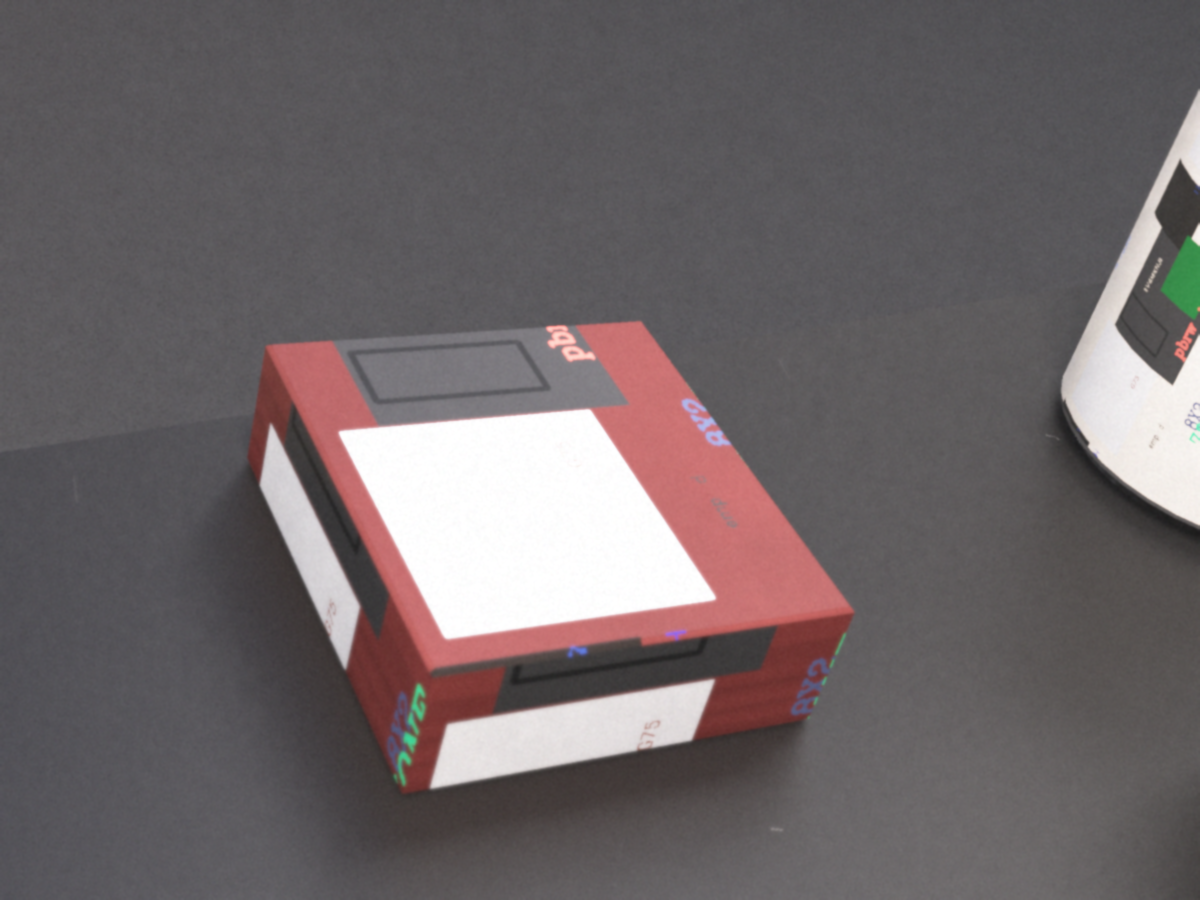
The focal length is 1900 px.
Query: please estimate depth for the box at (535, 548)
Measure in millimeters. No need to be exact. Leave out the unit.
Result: 304
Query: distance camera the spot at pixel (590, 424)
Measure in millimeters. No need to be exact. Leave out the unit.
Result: 335
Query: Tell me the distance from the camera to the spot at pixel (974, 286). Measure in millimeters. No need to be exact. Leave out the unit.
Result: 2021
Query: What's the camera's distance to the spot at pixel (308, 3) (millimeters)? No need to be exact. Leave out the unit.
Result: 2172
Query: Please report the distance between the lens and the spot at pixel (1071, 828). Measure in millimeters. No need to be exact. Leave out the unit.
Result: 323
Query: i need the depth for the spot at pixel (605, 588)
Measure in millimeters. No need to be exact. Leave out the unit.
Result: 301
